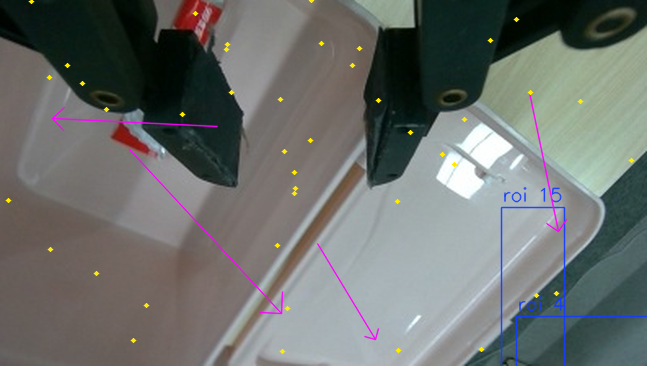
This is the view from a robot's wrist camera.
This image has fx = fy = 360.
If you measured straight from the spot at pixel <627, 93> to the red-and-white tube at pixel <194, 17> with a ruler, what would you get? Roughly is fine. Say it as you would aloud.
Thirty-three centimetres
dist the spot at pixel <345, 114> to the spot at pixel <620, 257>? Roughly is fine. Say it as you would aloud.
One hundred fifty-seven centimetres
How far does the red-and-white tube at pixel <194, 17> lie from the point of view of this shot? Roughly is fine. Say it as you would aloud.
Nineteen centimetres
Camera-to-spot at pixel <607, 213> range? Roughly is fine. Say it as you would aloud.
One hundred sixteen centimetres
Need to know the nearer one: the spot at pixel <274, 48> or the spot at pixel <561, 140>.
The spot at pixel <274, 48>
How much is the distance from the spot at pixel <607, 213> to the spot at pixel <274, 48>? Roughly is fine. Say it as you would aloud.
One hundred thirty-seven centimetres
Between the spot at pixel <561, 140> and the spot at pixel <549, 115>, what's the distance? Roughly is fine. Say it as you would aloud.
Three centimetres
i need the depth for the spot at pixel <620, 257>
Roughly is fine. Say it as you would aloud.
One hundred twenty-six centimetres
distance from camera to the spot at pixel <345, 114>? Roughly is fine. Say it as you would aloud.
Sixteen centimetres
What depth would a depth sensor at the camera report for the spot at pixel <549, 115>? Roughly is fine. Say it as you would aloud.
Twenty-eight centimetres
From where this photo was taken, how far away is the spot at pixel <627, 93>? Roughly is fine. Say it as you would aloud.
Twenty-eight centimetres
